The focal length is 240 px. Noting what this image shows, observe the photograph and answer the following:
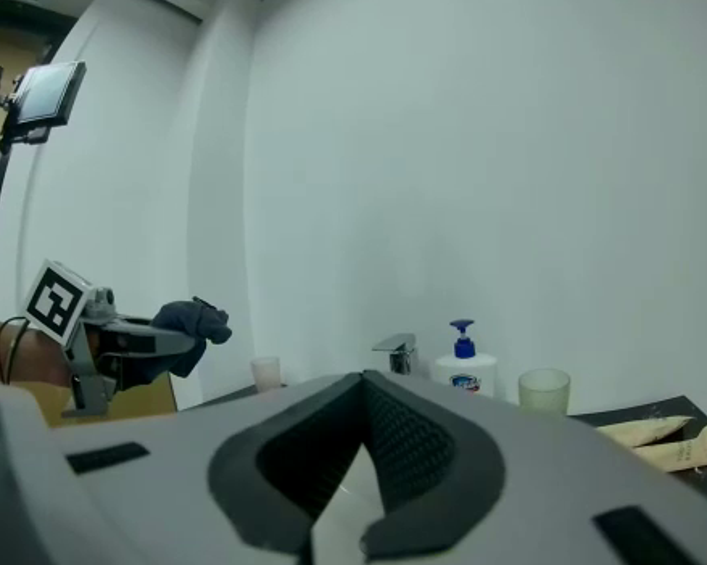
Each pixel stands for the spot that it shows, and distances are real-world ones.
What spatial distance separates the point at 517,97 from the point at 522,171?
0.521 feet

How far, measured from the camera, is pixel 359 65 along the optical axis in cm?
51.5

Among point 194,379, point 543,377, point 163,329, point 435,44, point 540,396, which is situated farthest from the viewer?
point 194,379

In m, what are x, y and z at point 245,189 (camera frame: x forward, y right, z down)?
(0.781, -0.387, -0.326)

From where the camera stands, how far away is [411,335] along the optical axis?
0.441 m

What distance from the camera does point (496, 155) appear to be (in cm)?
37.5

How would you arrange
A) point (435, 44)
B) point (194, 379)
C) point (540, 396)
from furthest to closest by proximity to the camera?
point (194, 379), point (435, 44), point (540, 396)

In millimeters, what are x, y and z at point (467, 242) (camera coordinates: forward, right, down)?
(423, 215, -73)

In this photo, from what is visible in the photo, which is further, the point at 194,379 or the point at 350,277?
the point at 194,379

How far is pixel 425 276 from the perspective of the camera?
0.471m

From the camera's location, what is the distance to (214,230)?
70.4 cm

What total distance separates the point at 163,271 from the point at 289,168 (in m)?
0.590

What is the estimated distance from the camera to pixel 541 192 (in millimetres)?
341

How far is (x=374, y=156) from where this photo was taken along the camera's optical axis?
20.22 inches

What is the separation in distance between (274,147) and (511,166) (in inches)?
27.06

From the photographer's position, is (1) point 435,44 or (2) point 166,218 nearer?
(1) point 435,44

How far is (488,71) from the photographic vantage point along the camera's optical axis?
1.152ft

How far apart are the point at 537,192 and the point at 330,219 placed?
452 millimetres

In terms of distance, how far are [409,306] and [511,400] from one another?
0.271 metres

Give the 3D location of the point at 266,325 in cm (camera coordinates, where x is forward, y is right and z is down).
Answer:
(73.9, -27.2, 13.9)

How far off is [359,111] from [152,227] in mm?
898

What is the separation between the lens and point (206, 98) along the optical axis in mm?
655

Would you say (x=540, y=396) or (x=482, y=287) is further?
(x=482, y=287)
